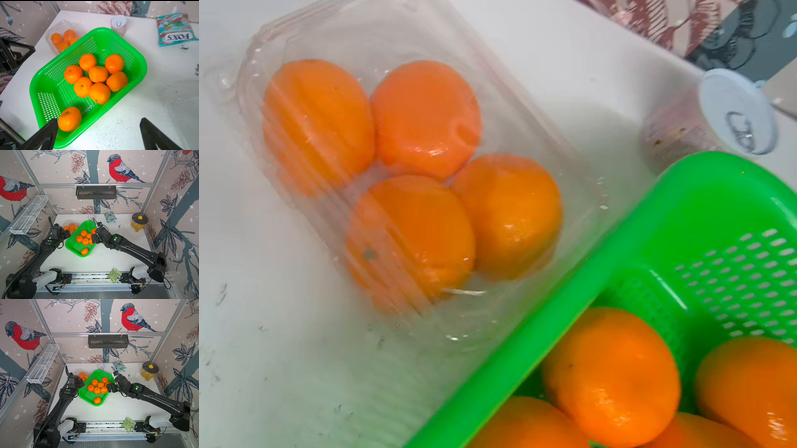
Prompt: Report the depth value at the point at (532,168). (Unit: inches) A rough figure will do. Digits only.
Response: 10

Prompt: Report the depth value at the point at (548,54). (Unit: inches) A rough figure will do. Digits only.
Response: 16

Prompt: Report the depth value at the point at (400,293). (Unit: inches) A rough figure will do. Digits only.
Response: 8

